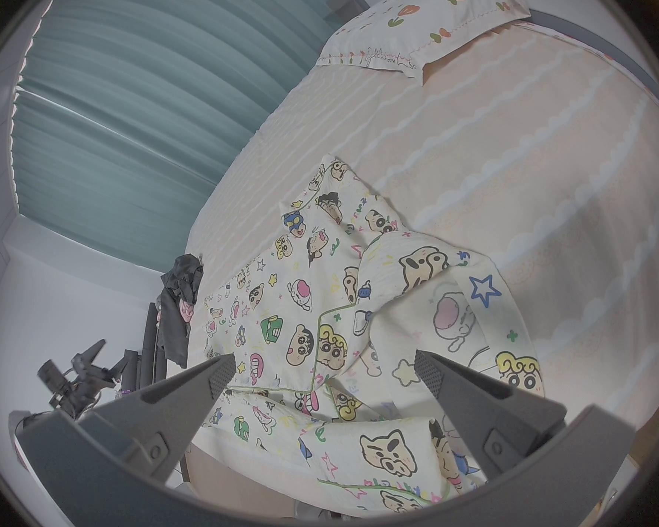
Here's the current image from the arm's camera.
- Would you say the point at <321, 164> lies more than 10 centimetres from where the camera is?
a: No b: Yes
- b
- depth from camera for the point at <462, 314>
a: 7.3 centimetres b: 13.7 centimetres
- b
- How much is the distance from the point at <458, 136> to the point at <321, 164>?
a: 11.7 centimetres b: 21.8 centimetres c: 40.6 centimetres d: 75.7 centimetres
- b
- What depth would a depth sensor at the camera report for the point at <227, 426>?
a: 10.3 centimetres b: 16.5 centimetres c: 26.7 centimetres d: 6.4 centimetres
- c
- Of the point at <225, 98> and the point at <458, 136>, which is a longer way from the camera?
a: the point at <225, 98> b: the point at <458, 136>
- a
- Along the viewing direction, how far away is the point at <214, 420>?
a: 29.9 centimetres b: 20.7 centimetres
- a
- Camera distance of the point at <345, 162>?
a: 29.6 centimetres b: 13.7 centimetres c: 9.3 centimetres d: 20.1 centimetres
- a
